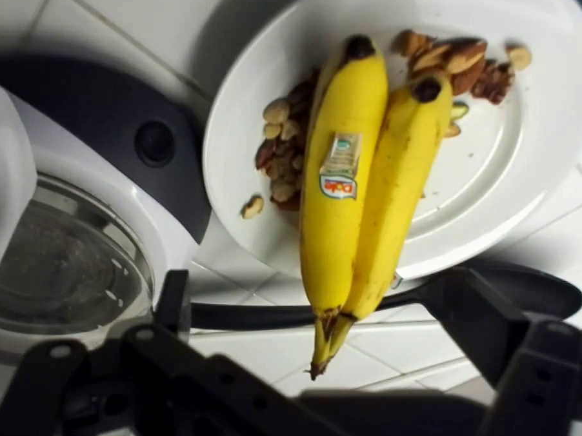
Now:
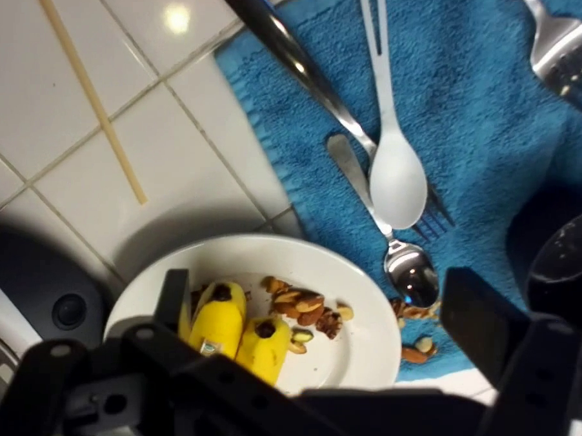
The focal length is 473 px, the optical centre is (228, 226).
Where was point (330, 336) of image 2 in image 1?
[496, 100]
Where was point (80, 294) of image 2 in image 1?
[162, 120]
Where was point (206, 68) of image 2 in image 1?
out of view
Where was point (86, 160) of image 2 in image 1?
out of view
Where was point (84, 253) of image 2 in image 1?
[151, 69]
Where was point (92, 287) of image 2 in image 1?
[173, 110]
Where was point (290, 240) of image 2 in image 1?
out of view
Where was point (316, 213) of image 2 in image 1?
out of view
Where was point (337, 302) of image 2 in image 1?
[505, 45]
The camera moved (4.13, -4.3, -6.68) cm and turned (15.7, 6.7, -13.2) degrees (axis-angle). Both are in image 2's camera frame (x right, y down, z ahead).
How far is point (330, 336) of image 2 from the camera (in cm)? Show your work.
Same point in image 1: (496, 100)
Lens distortion: small
Corrected for the turn = (496, 100) rotated by (-15.7, -6.7, 13.2) degrees = (429, 288)
Shift in x = 429 - 330 = 99 px
Pixels from centre = 429 - 228 = 201 px
Depth = (focal length × move right - pixels from centre × move ahead) / shift = (473 × 4.13 - 201 × (-6.68)) / 99 = (1953.49 - (-1342.68)) / 99 = 3296.17 / 99 = 33.3 cm
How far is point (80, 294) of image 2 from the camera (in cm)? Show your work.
Same point in image 1: (162, 120)
Lens distortion: small
Corrected for the turn = (162, 120) rotated by (-15.7, -6.7, 13.2) degrees = (118, 231)
Shift in y = 231 - 294 = -63 px
Pixels from centre = 231 - 226 = 5 px
Depth = (focal length × move down - pixels from centre × move ahead) / shift = (473 × (-4.3) - 5 × (-6.68)) / (-63) = (-2033.9 - (-33.4)) / (-63) = -2000.5 / (-63) = 31.8 cm
